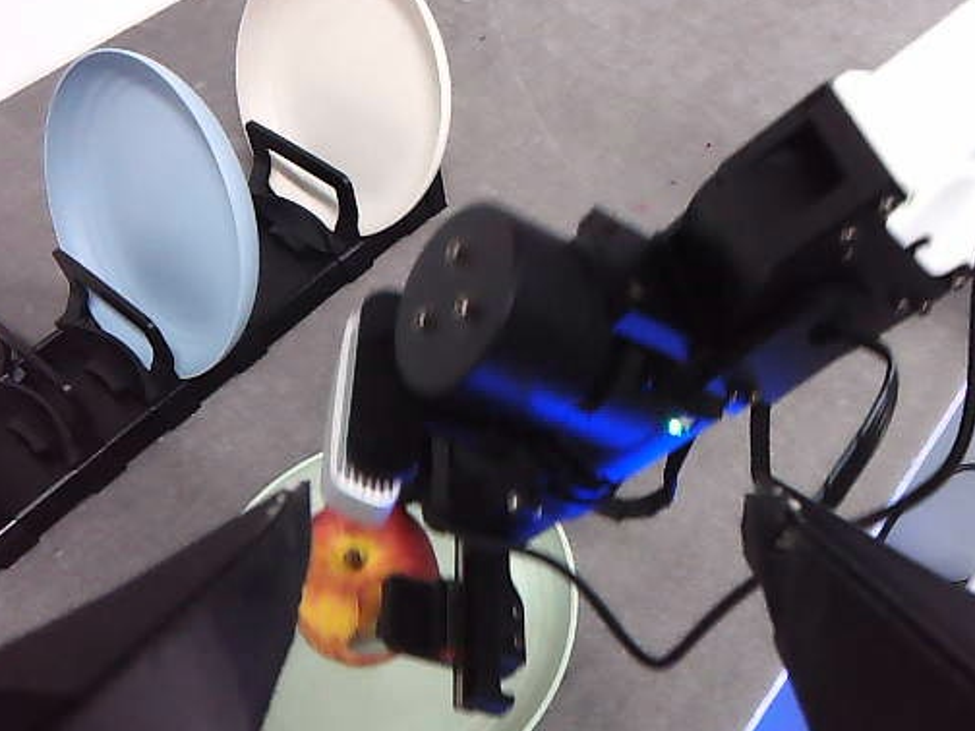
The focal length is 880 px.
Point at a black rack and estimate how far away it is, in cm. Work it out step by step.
Pixel: (12, 445)
Endpoints: (79, 261), (199, 406)
Span in pixels = √((199 − 79)² + (406 − 261)²) = 188 px
Physical span ≈ 11.6 cm
Distance = focal length × physical span / span in pixels = 880 × 11.6 / 188 = 54.3 cm
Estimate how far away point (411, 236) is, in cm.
65.6
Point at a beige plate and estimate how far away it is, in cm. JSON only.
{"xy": [347, 55], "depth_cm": 62.4}
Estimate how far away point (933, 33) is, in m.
0.251
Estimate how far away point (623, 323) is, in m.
0.249
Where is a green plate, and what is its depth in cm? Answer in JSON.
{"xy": [382, 728], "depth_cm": 43.9}
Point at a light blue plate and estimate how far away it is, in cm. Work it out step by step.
Pixel: (149, 209)
Endpoints: (110, 48), (193, 378)
Span in pixels = √((193 − 110)² + (378 − 48)²) = 340 px
Physical span ≈ 19.9 cm
Distance = focal length × physical span / span in pixels = 880 × 19.9 / 340 = 51.5 cm
